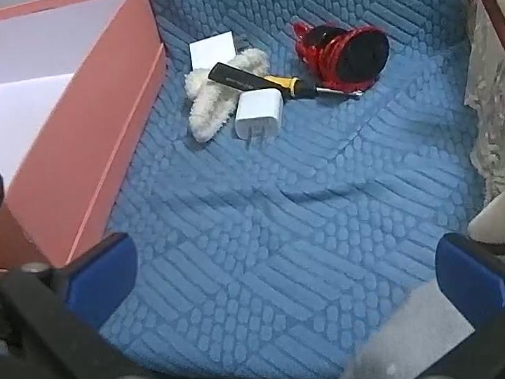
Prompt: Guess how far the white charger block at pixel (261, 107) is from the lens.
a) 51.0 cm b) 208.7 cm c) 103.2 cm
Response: a)

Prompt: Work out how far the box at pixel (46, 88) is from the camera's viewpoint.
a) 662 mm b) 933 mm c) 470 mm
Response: a)

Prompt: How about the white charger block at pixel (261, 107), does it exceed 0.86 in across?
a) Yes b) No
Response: a)

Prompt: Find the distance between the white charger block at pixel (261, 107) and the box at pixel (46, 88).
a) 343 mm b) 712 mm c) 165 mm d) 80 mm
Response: a)

